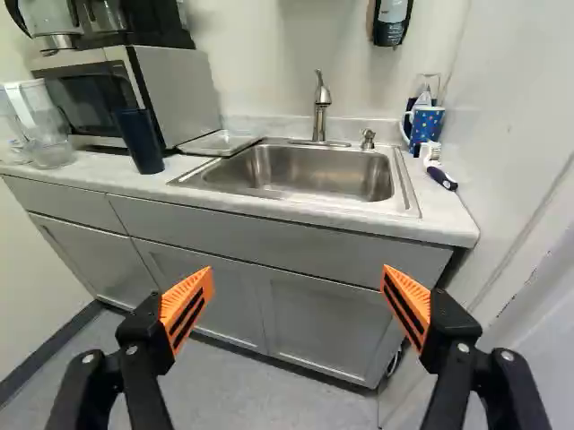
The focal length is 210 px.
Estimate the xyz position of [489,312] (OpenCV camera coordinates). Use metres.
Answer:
(0.298, 0.134, 0.322)

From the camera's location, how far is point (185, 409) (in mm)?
808

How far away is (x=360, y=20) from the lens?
0.71 metres

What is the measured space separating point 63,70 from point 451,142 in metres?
1.22

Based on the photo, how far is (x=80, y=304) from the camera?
1.11 metres

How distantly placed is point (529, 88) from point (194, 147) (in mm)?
890

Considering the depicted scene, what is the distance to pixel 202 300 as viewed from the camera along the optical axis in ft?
0.54

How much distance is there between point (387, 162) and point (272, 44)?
64.5 centimetres

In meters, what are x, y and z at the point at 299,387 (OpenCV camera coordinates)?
(0.016, 0.661, 0.863)

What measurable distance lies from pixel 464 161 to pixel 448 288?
0.29 metres

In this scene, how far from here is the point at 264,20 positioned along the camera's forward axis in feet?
2.57

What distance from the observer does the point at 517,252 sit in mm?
286

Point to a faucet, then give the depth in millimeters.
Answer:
[321, 107], 780 millimeters

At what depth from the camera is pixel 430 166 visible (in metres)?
0.58

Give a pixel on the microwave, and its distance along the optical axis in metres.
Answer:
[178, 90], 0.740 metres

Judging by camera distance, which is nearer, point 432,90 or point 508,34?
point 508,34

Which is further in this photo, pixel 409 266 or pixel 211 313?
pixel 211 313

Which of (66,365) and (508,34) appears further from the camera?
(66,365)

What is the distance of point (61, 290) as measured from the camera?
102.5 cm

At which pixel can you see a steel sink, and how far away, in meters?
[309,170], 0.883 meters
